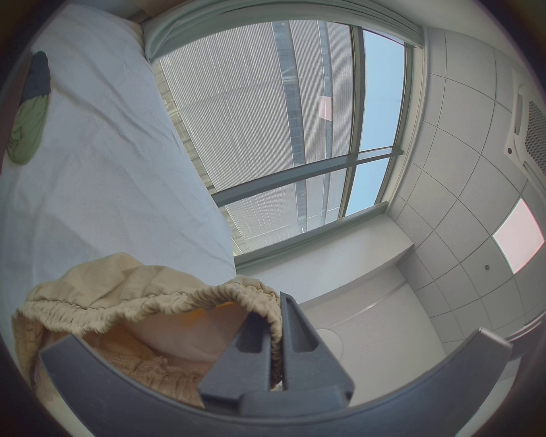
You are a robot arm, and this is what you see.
Please report the distance between the lens and point <225, 133>. (Unit: meters)
=> 1.07 meters.
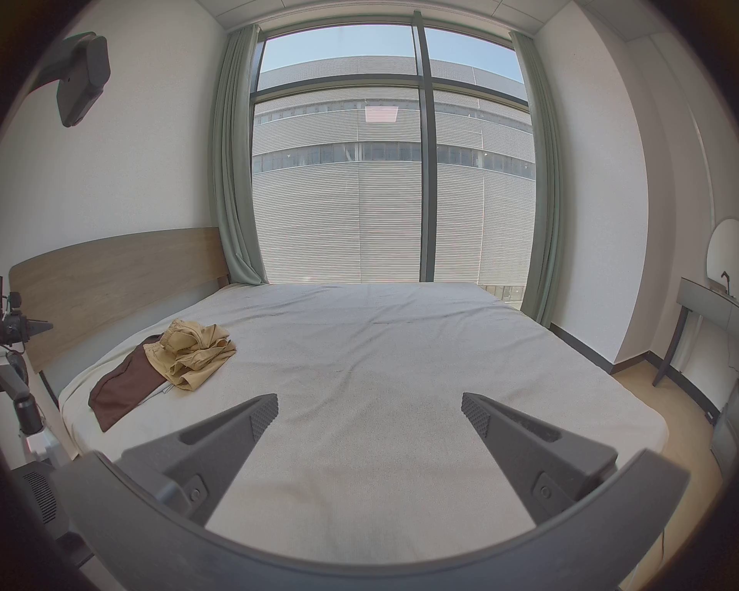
Please report the distance between the lens and point <456, 412>. (Unit: meters)
=> 0.37 meters.
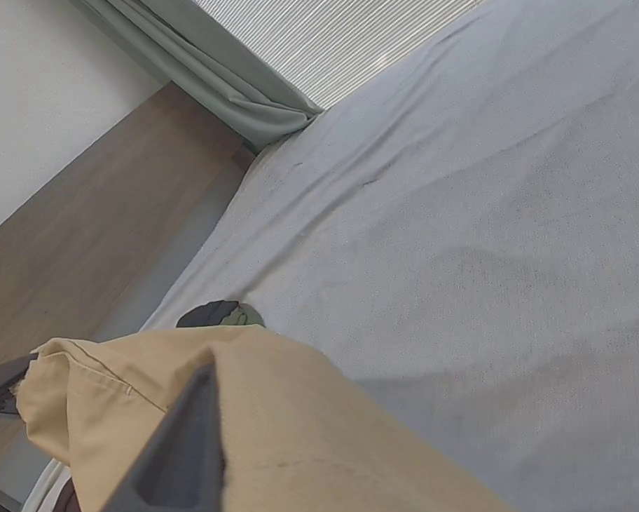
Please report the distance between the lens and point <66, 124>. (Unit: meters)
=> 0.95 meters.
